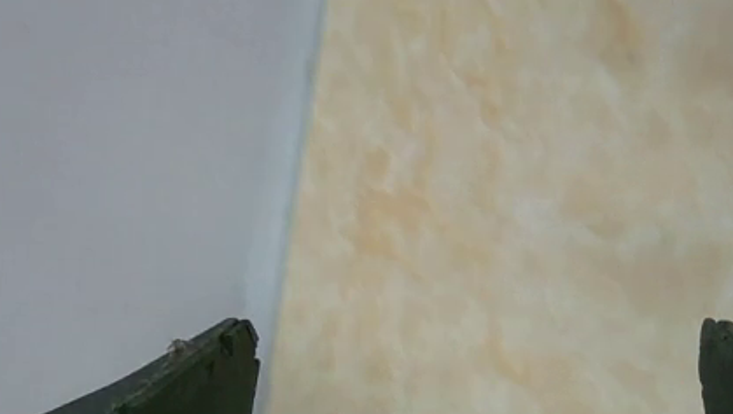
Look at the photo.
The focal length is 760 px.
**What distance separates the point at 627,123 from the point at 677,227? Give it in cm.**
6cm

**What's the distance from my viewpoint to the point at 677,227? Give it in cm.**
36cm

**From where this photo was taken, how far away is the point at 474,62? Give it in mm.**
468mm

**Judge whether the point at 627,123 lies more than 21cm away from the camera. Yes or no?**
Yes

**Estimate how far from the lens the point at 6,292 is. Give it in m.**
0.51m

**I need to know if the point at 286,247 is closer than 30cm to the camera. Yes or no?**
No

